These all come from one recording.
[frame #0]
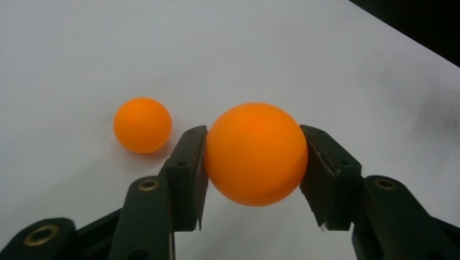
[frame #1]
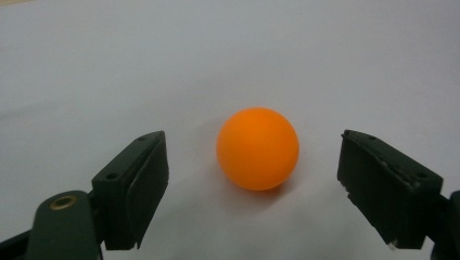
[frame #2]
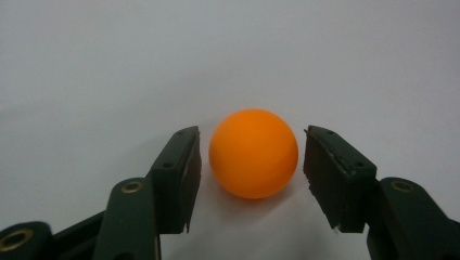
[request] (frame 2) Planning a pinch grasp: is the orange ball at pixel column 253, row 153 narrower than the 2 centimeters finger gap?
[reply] no
